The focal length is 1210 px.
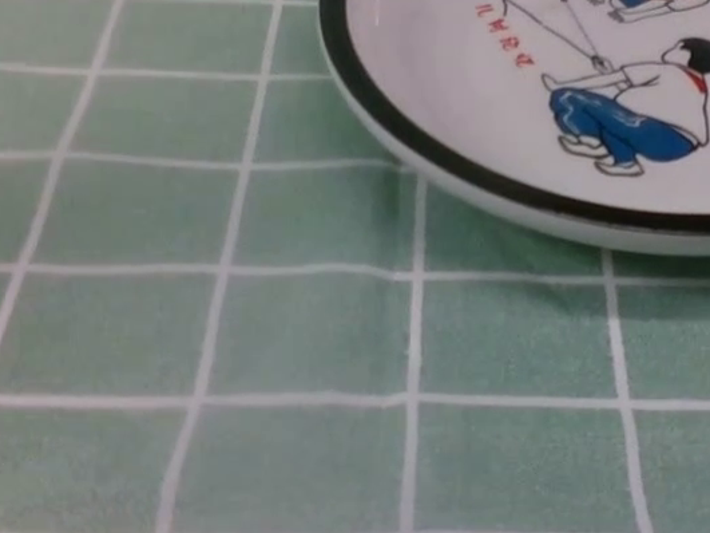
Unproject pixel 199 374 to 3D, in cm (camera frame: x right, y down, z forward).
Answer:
(-3.5, 2.4, 28.8)

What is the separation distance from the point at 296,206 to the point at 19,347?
7.6 centimetres

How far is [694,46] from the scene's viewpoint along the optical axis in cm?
36.3

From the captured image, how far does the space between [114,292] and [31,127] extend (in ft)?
0.235

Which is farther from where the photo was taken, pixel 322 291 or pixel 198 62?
pixel 198 62

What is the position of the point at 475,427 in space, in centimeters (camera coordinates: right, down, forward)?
(2.7, 3.6, 27.3)

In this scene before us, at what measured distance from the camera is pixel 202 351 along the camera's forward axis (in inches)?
11.56

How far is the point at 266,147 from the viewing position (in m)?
0.344

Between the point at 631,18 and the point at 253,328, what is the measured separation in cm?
16.4

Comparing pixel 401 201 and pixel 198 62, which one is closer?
pixel 401 201

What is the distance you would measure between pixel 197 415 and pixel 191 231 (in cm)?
6.0

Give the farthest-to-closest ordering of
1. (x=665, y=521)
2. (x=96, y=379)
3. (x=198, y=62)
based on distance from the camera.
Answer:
(x=198, y=62)
(x=96, y=379)
(x=665, y=521)

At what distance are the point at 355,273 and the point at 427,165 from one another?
0.108ft

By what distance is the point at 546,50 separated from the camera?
365mm

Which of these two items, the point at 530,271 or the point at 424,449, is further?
the point at 530,271

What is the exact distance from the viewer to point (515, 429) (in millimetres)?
273

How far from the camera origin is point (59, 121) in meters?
0.356

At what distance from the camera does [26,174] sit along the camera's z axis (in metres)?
0.340

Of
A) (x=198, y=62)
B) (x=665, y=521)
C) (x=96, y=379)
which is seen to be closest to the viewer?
(x=665, y=521)

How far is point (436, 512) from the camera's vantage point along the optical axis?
0.258 m

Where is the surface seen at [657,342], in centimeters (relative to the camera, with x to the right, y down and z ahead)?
(7.3, 1.9, 28.9)

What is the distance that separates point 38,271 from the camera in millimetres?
314

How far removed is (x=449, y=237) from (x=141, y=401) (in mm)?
87
